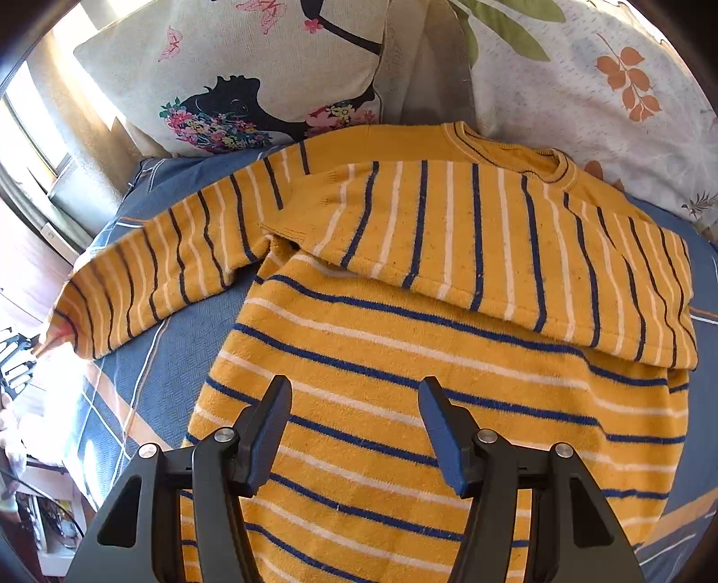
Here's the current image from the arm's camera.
Compute the depth of the spot at <327, 405> in camera coordinates. Answer in centimetres. Just the number.

14.4

If you measured straight from the yellow sweater at <404, 358> to the spot at <304, 384> with a ruler, what would you get? Answer in centimetres. Just the number.

5.7

Give me the range from the camera to the yellow sweater at <404, 358>. Answer in centimetres. Just the number.

14.8

In this picture, how far from the camera is the blue bedspread at <148, 358>? Answer in centimetres. Just the number.

19.4

